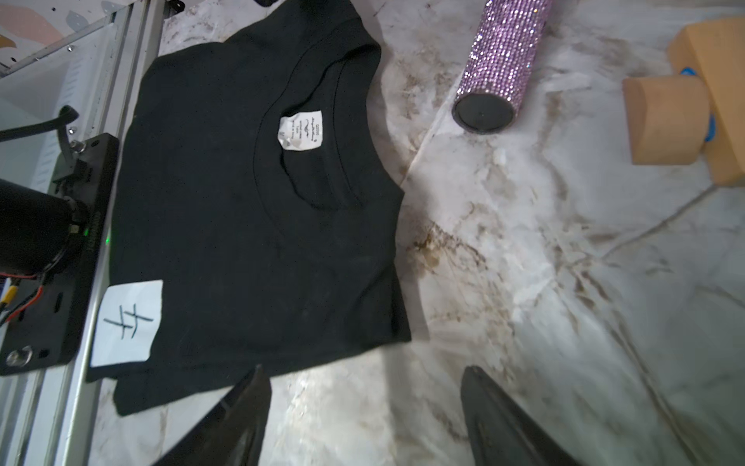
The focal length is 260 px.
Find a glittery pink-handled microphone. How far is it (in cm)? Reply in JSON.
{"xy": [490, 94], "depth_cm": 14.1}
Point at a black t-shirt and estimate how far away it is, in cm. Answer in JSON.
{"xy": [260, 227], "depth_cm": 16.9}
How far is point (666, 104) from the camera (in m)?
0.134
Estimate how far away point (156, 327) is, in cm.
17.2
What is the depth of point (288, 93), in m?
0.194
